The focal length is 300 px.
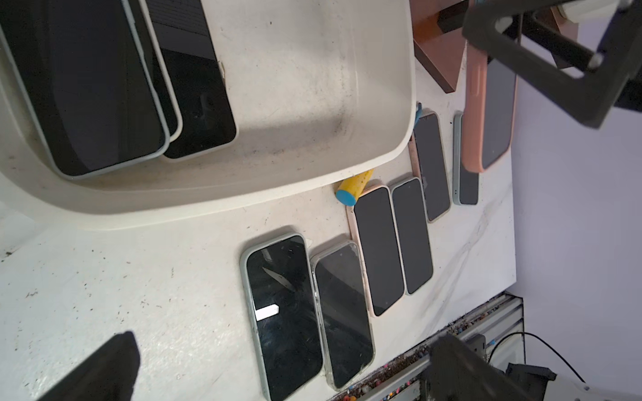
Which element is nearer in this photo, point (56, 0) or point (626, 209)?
point (56, 0)

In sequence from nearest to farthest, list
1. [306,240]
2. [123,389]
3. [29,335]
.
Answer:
[123,389] < [29,335] < [306,240]

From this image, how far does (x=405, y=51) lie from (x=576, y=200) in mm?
570

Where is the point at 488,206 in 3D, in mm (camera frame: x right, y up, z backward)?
(332, -8, -660)

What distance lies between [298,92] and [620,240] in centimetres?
68.6

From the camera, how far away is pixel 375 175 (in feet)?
1.39

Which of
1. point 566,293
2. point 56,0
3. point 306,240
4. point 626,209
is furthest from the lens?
point 566,293

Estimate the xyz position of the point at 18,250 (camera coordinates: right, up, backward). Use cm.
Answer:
(-19.9, -3.1, -18.2)

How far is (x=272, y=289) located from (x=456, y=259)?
38.8 cm

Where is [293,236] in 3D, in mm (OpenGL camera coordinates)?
(-30, -35, -319)

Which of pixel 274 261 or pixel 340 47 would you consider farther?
pixel 340 47

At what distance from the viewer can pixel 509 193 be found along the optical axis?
736 mm

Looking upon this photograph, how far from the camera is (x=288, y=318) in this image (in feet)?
1.05

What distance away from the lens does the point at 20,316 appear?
0.605ft

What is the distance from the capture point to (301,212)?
0.34 meters

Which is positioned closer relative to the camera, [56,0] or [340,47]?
[56,0]

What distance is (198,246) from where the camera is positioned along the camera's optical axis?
263mm

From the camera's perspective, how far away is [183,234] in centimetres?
25.3

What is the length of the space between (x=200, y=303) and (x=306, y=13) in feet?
0.99

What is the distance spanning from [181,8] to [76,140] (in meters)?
0.13

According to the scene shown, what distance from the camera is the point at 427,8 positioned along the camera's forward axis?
0.47 meters

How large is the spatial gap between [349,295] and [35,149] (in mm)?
326

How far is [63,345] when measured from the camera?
201 mm
